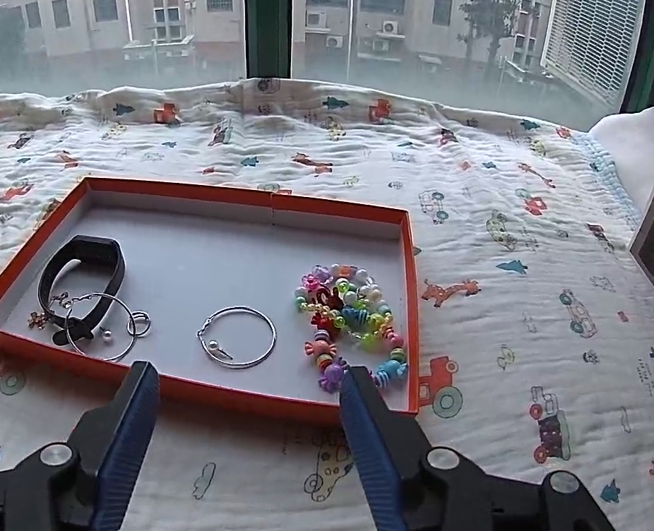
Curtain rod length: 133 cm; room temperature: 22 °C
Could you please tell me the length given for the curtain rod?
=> 133 cm
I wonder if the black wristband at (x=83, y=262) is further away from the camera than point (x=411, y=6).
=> No
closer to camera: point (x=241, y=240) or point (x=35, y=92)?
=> point (x=241, y=240)
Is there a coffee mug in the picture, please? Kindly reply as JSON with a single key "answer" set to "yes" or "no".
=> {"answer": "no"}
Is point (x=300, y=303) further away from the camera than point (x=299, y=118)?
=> No
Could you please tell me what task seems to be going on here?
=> Picking up or sorting jewellery
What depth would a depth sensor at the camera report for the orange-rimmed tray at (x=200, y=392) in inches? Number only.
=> 8.9
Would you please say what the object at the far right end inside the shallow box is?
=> It is a bunch of colourful beaded jewellery.
